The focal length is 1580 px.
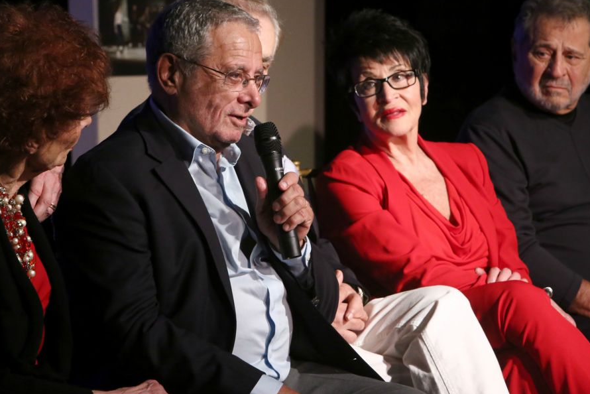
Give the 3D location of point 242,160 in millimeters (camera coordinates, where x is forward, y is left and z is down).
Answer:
(4412, 145, -101)

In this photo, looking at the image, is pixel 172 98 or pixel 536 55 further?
pixel 536 55

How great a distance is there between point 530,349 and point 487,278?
640 mm

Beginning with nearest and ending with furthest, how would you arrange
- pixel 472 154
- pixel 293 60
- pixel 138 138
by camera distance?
pixel 138 138, pixel 472 154, pixel 293 60

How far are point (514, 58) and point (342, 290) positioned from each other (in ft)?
8.04

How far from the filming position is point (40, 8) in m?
3.40

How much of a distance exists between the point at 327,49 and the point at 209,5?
1.94m

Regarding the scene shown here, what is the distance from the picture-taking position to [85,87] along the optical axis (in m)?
3.30

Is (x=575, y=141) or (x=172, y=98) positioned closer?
(x=172, y=98)

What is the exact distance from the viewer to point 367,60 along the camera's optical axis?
5671 mm

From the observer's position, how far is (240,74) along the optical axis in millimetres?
4102

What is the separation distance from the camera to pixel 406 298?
4.53 metres

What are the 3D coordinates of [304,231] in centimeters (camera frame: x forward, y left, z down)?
(413, -3, 9)

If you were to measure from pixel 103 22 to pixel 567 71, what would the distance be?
78.9 inches

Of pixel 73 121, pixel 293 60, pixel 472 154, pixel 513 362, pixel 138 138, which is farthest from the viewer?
pixel 293 60

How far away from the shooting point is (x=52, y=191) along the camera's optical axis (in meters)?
4.48

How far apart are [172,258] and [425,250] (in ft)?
5.24

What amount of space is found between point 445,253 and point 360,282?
311 mm

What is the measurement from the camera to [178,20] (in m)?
4.02

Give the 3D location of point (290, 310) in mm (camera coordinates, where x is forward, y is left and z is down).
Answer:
(4276, 13, 307)

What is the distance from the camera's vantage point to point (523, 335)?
4681mm

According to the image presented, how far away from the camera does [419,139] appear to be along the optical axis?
5.87 metres
